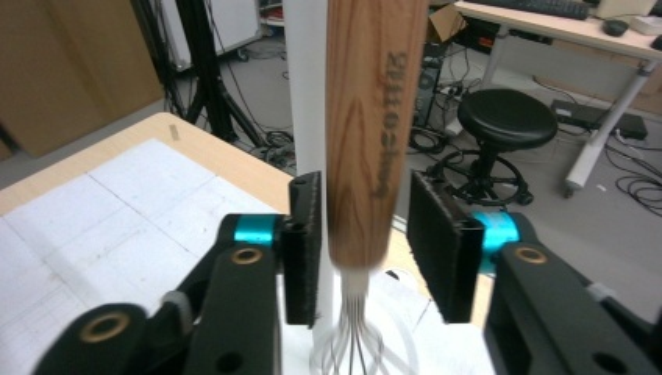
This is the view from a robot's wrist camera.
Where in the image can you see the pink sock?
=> This photo doesn't show any pink sock.
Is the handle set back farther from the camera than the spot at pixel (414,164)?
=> No.
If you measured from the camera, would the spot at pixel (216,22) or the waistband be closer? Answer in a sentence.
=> I can't spot any waistband.
